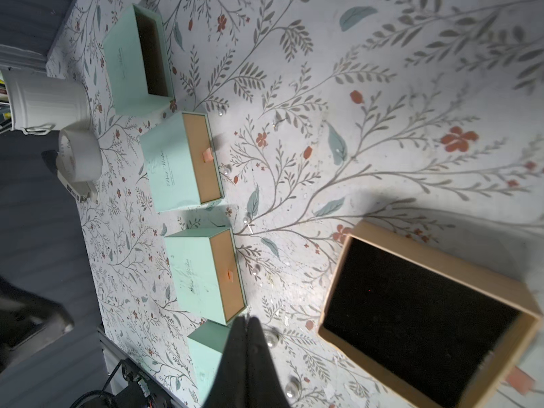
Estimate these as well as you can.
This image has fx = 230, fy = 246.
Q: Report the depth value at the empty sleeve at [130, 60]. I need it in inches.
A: Its depth is about 10 inches.
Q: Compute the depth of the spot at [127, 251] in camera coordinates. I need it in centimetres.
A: Roughly 43 centimetres from the viewpoint.
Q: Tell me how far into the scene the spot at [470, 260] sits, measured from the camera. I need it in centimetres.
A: 15 centimetres.
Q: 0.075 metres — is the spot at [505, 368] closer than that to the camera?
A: nope
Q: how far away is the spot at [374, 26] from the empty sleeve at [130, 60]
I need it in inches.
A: About 10 inches.
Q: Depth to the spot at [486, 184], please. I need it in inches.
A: Somewhere near 6 inches.
